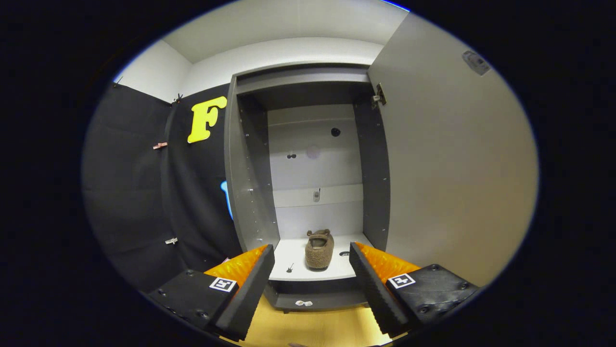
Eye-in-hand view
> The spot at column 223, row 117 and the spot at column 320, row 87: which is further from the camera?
Probably the spot at column 223, row 117.
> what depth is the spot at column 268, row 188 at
That's 0.541m.
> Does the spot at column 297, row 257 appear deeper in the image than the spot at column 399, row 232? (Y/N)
Y
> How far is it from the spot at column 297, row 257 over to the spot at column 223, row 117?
approx 0.855m
